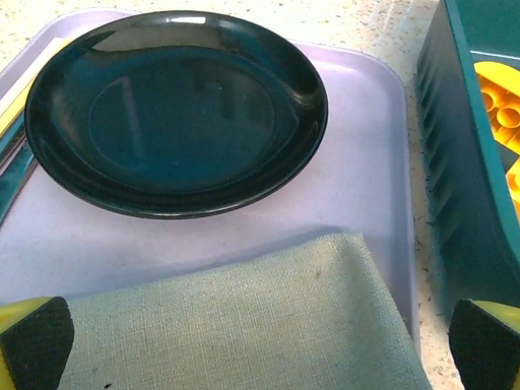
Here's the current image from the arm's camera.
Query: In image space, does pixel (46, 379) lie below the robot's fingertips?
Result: yes
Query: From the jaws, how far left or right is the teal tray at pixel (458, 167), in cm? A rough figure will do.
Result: right 8cm
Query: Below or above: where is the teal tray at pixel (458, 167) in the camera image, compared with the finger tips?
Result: above
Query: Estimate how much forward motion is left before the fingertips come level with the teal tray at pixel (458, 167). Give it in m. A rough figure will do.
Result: 0.08m
